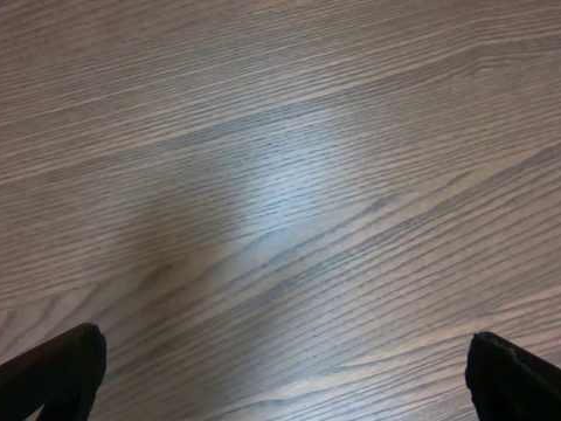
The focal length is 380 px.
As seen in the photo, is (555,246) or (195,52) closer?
(195,52)

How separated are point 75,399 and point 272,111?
0.256 metres

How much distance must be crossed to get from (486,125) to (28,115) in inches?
14.60

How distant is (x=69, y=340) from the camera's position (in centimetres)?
8.2

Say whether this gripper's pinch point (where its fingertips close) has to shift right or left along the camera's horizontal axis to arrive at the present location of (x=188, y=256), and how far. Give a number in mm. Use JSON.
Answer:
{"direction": "left", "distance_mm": 72}

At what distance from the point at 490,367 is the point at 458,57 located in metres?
0.312

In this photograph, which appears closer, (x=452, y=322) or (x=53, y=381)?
(x=53, y=381)

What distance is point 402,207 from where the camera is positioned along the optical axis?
1.033 feet

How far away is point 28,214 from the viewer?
28.5 cm

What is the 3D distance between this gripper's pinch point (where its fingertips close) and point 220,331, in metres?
0.215

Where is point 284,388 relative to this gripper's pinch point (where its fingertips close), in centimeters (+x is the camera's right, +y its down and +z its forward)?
(0.2, 10.7, 20.5)

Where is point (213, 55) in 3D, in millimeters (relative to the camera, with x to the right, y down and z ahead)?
(-53, -123, 303)

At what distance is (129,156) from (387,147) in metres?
0.207

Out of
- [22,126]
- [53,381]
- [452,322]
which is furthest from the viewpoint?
[452,322]

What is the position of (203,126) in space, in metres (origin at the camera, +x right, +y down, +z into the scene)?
(-0.060, -0.066, 0.300)

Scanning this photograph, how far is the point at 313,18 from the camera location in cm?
31.3

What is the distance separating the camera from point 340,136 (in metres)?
0.311

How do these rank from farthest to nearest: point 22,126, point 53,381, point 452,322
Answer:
point 452,322, point 22,126, point 53,381

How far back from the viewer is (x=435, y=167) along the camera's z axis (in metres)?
0.319

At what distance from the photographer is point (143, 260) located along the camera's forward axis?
0.292 meters

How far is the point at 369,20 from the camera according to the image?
12.49 inches

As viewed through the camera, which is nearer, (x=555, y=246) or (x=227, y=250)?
(x=227, y=250)

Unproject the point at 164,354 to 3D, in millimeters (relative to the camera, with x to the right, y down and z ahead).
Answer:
(-89, 111, 291)

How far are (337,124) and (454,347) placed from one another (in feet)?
0.695

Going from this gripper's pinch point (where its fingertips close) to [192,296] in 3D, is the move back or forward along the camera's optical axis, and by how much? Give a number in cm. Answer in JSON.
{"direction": "forward", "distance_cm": 20.0}

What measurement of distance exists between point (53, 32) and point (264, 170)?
192 millimetres

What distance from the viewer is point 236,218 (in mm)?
301
